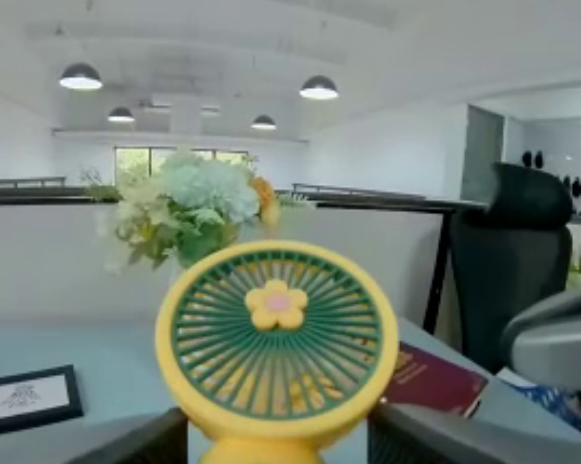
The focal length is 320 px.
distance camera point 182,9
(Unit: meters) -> 3.670 m.
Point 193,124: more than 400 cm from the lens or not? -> Yes.
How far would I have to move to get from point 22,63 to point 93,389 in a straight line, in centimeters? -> 535.4 cm.
